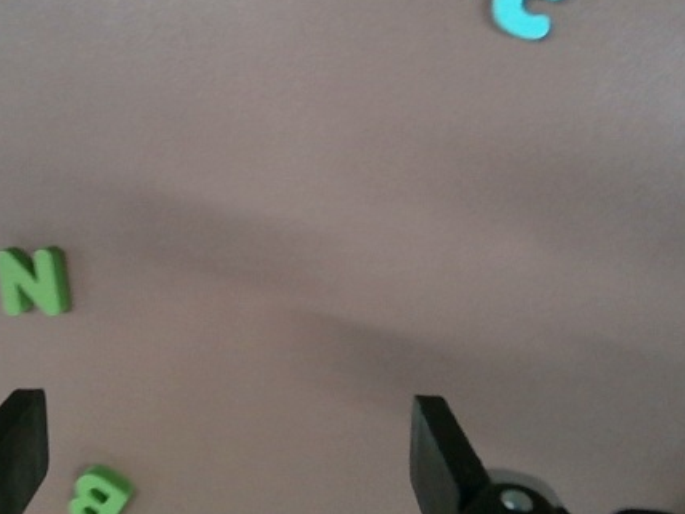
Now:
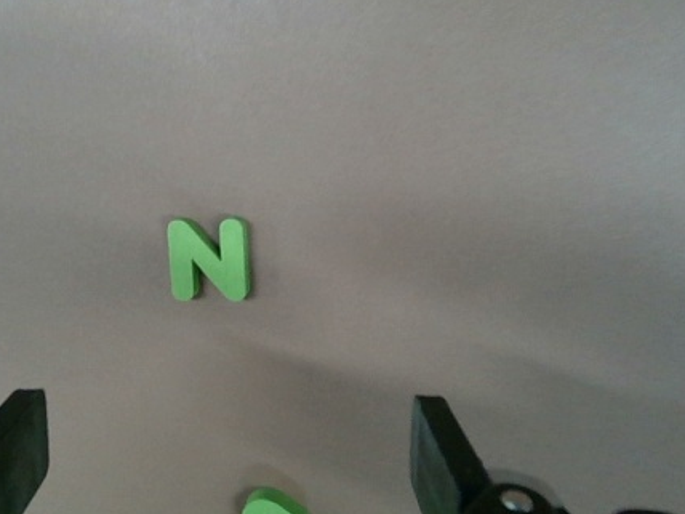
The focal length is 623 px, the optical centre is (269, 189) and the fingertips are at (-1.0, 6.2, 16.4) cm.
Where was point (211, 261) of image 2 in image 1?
[30, 284]
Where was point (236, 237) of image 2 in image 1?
[47, 265]
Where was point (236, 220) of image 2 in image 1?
[47, 250]
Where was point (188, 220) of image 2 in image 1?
[13, 249]
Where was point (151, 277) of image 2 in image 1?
out of view
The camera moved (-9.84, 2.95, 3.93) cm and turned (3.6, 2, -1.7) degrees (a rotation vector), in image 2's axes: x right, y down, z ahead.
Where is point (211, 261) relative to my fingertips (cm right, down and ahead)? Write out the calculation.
Match in image 1: (30, 284)
Lens distortion: small
Corrected for the turn = (30, 284) rotated by (-3.6, -2, 1.7) degrees = (-2, 318)
Shift in x = -2 - 211 = -213 px
Pixels from centre = -2 - 269 = -271 px
Depth = (focal length * move right - pixels from centre * move ahead) / shift = (623 * (-9.84) - (-271) * 3.93) / (-213) = (-6130.32 - (-1065.03)) / (-213) = -5065.29 / (-213) = 23.8 cm
Right of the camera = (x - centre x) * depth / focal length = (211 - 269) * 23.8 / 623 = -2.2 cm
Down from the camera = (y - centre y) * depth / focal length = (261 - 189) * 23.8 / 623 = 2.8 cm
Offset = (right, down, depth) - fingertips = (-2.2, 2.8, 23.8) - (-1.0, 6.2, 16.4) = (-1.2, -3.4, 7.4) cm
Would closing now pinch that exact spot? no
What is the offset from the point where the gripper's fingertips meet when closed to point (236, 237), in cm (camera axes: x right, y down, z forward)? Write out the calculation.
Match in image 1: (47, 265)
Lens distortion: small
Corrected for the turn = (47, 265) rotated by (-3.6, -2, 1.7) degrees = (17, 299)
Shift in x = 17 - 236 = -219 px
Pixels from centre = 17 - 269 = -252 px
Depth = (focal length * move right - pixels from centre * move ahead) / shift = (623 * (-9.84) - (-252) * 3.93) / (-219) = (-6130.32 - (-990.36)) / (-219) = -5139.96 / (-219) = 23.5 cm
Right of the camera = (x - centre x) * depth / focal length = (236 - 269) * 23.5 / 623 = -1.2 cm
Down from the camera = (y - centre y) * depth / focal length = (237 - 189) * 23.5 / 623 = 1.8 cm
Offset = (right, down, depth) - fingertips = (-1.2, 1.8, 23.5) - (-1.0, 6.2, 16.4) = (-0.2, -4.4, 7.1) cm
Would closing now pinch that exact spot? no
